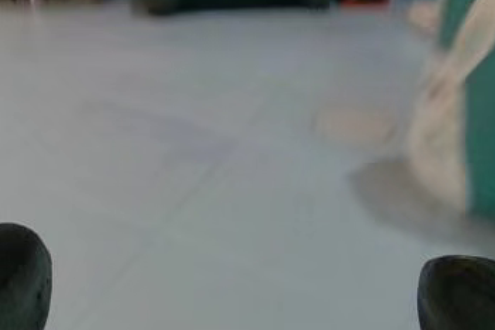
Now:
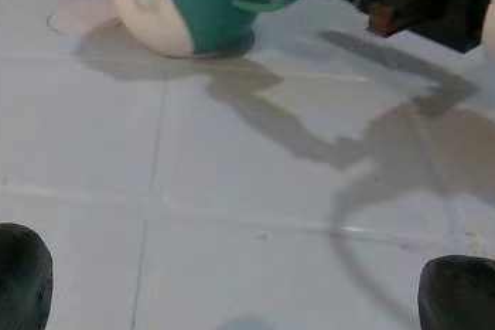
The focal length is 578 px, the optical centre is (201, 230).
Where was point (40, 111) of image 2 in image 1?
[296, 209]
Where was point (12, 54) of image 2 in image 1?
[274, 147]
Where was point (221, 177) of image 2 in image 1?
out of view
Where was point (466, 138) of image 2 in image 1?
out of view
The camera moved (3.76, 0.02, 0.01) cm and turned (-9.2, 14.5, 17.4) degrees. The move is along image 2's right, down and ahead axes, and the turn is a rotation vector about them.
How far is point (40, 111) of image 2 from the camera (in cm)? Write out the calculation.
In image 1: (296, 209)
Lens distortion: small
Without the rotation = (296, 209) rotated by (9.2, -14.5, -17.4) degrees = (126, 110)
Parallax in x = 126 − 40 = 86 px
Pixels from centre = 126 − 201 = -75 px
Depth = (focal length × move right − pixels from centre × move ahead) ÷ parallax = (578 × 3.76 − (-75) × 0.01) ÷ 86 = (2173.28 − (-0.75)) ÷ 86 = 2174.03 ÷ 86 = 25.3 cm
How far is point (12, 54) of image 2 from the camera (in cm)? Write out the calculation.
In image 1: (274, 147)
Lens distortion: small
Without the rotation = (274, 147) rotated by (9.2, -14.5, -17.4) degrees = (85, 53)
Parallax in x = 85 − 12 = 73 px
Pixels from centre = 85 − 201 = -116 px
Depth = (focal length × move right − pixels from centre × move ahead) ÷ parallax = (578 × 3.76 − (-116) × 0.01) ÷ 73 = (2173.28 − (-1.16)) ÷ 73 = 2174.44 ÷ 73 = 29.8 cm
